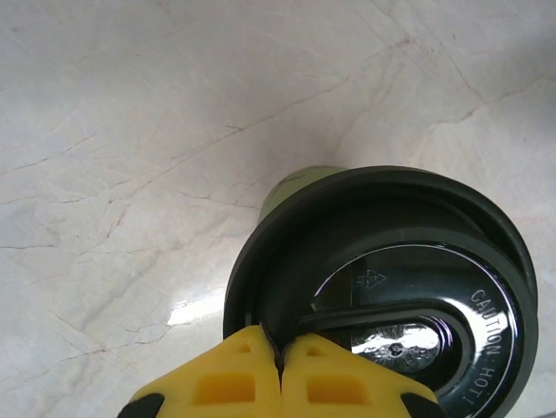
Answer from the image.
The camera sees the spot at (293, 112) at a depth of 19.2cm.
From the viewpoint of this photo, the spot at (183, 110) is 18.4cm away.
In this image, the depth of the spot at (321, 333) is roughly 8.9cm.
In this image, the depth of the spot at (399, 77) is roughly 19.4cm.
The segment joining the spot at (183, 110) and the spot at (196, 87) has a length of 1.3cm.
